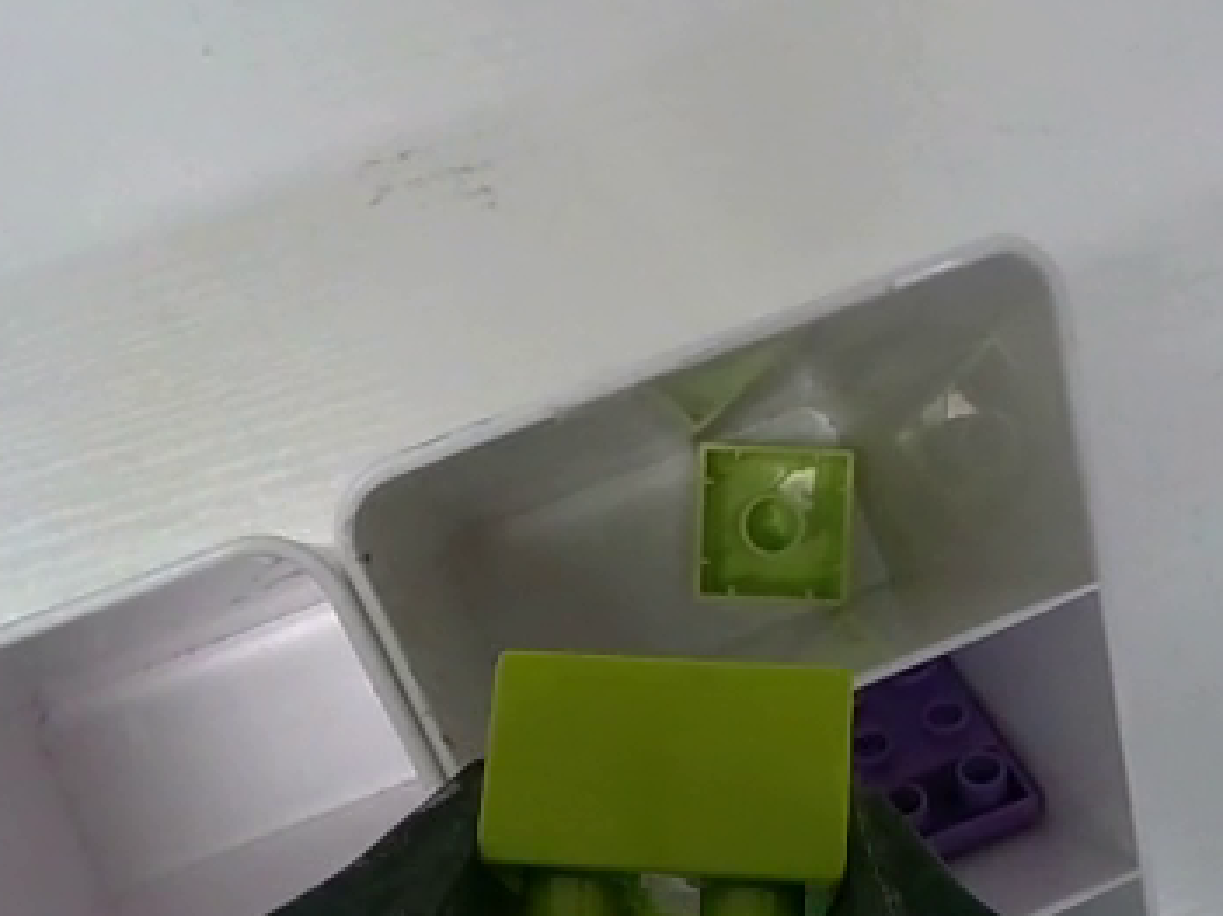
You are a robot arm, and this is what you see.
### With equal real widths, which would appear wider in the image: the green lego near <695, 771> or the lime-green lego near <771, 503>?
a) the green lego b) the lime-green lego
a)

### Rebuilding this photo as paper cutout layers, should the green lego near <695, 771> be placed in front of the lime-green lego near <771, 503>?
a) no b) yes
b)

